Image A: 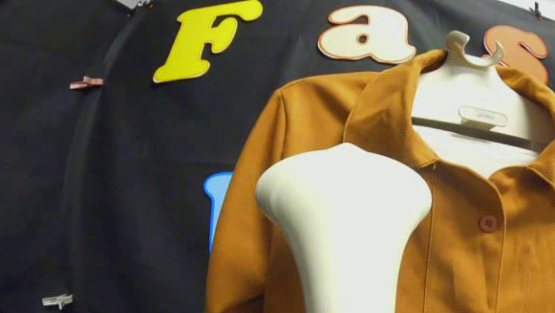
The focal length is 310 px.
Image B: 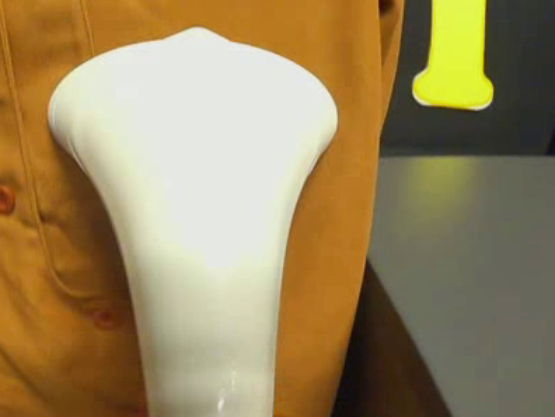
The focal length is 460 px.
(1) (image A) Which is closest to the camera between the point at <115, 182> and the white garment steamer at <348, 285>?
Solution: the white garment steamer at <348, 285>
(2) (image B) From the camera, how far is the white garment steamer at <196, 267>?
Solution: roughly 4.4 in
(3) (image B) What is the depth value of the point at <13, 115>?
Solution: roughly 6.2 in
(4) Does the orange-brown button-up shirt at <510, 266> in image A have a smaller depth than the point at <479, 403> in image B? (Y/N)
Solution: N
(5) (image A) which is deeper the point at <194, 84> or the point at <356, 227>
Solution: the point at <194, 84>
